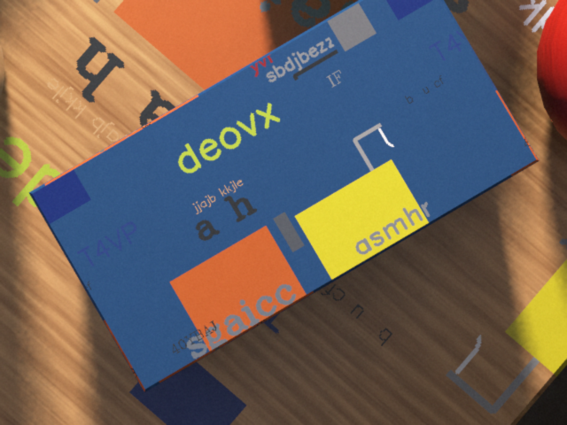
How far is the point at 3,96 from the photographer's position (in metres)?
0.396

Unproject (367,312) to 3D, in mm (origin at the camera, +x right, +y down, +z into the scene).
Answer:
(30, 36, 393)

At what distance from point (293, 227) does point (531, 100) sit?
12.3cm

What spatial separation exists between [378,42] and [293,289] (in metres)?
0.076

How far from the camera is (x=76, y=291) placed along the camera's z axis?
0.394 meters

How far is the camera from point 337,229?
31.9cm

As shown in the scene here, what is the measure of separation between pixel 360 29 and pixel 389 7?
0.011 meters

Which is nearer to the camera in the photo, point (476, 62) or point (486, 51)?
point (476, 62)

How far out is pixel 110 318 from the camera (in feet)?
1.046

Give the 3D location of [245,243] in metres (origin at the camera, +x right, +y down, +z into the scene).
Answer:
(-0.011, 0.009, 0.319)

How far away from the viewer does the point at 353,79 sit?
32.1cm

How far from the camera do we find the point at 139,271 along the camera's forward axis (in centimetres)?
31.9

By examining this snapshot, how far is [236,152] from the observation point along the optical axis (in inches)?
12.61

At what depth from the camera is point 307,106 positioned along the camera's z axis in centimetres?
32.1

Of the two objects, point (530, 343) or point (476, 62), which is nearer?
point (476, 62)

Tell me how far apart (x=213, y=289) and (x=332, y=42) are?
0.080 m
